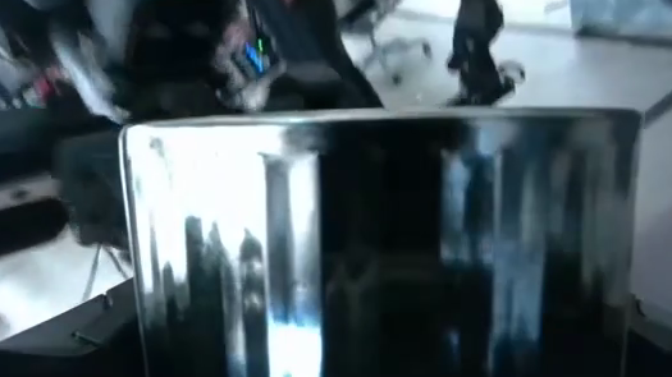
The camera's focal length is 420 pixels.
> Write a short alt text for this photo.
A shiny, mirror-like metallic object fills the foreground, with a blurry room and wheeled chair bases behind it.
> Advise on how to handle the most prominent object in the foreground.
Grip it gently with soft, clean contact surfaces, since its polished finish could slip, scratch or smudge.
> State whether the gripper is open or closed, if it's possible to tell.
It isn't possible to tell for sure, as the large reflective object blocks much of the view and no fingertips can be clearly made out.
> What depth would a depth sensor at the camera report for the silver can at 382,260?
5.7 centimeters
